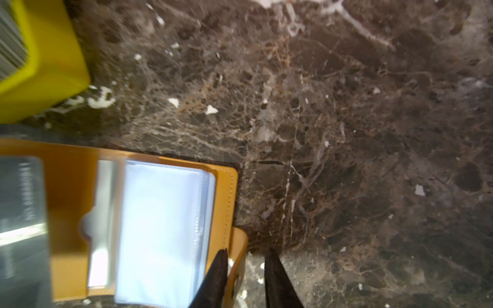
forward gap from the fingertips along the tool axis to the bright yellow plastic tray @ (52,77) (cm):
5
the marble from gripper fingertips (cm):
12
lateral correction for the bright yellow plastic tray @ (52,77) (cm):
12 left
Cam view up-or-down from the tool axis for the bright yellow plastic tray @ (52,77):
up
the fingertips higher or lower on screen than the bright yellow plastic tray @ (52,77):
lower
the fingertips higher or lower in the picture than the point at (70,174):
lower
